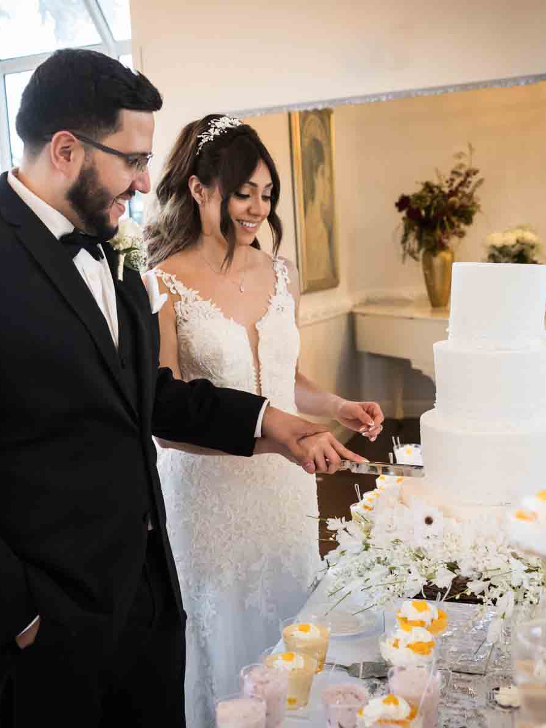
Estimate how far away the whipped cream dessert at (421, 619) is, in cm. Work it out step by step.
Edge pixels: (396, 611), (447, 622)
Physical span ~ 9.9 cm
Span in pixels = sqrt((447 - 396)**2 + (622 - 611)**2) = 52 px
Focal length ~ 870 px
Distance from the camera = focal length * physical span / span in pixels = 870 * 9.9 / 52 = 165.6 cm
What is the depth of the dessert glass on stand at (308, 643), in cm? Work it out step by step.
Edge pixels: (317, 622), (317, 671)
Physical span ~ 9.4 cm
Span in pixels = 671 - 622 = 49 px
Distance from the camera = focal length * physical span / span in pixels = 870 * 9.4 / 49 = 166.9 cm
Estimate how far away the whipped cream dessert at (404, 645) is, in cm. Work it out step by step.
Edge pixels: (380, 647), (436, 647)
Physical span ~ 9.6 cm
Span in pixels = 436 - 380 = 56 px
Distance from the camera = focal length * physical span / span in pixels = 870 * 9.6 / 56 = 149.1 cm
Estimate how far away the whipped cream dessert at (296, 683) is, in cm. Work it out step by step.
Edge pixels: (290, 651), (290, 709)
Physical span ~ 10.7 cm
Span in pixels = 709 - 651 = 58 px
Distance from the camera = focal length * physical span / span in pixels = 870 * 10.7 / 58 = 160.5 cm
